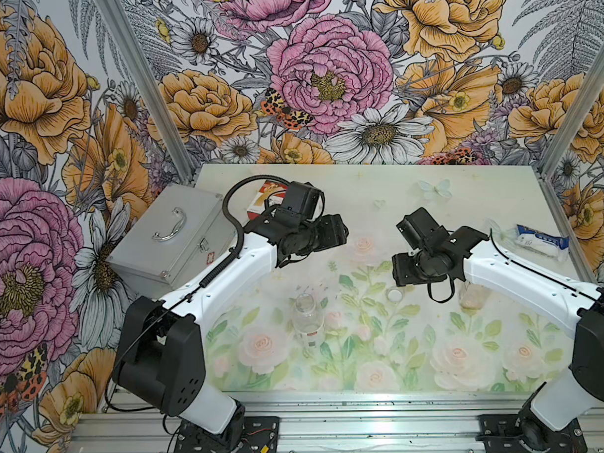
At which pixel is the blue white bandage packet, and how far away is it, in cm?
(524, 235), 104.1 cm
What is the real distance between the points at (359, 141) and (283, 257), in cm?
65.2
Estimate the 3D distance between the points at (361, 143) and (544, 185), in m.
0.624
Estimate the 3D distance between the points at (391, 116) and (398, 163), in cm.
20.9
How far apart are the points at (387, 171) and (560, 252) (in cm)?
56.4
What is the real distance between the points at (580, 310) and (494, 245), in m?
0.153
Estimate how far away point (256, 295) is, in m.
0.952
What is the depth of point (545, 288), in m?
0.505
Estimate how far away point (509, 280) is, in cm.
53.8
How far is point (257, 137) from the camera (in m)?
1.179
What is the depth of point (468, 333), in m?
0.895
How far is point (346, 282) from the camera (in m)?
0.980
